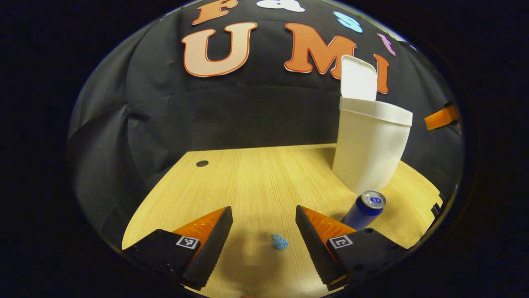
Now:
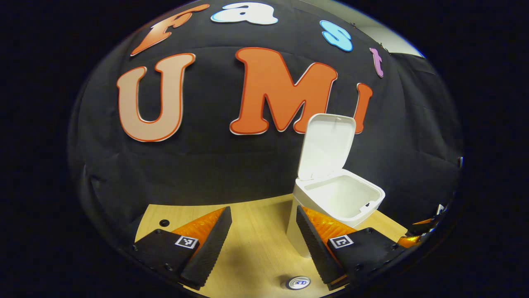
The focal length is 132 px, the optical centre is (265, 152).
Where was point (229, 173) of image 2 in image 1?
[280, 106]
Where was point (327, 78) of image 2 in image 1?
[349, 45]
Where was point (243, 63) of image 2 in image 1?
[291, 30]
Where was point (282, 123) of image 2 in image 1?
[323, 68]
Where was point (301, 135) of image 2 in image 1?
[338, 80]
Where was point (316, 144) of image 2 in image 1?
[349, 76]
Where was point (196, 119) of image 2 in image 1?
[258, 59]
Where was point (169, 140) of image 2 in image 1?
[232, 73]
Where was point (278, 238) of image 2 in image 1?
[325, 172]
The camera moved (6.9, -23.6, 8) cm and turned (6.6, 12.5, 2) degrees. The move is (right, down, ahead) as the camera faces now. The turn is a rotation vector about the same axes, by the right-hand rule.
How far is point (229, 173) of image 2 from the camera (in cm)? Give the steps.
Match in image 1: (280, 106)
Lens distortion: too large to triangulate
Depth by eye ≈ 44.8 cm
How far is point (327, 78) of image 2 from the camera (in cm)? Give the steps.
Match in image 1: (349, 45)
Lens distortion: too large to triangulate
Depth by eye ≈ 37.1 cm
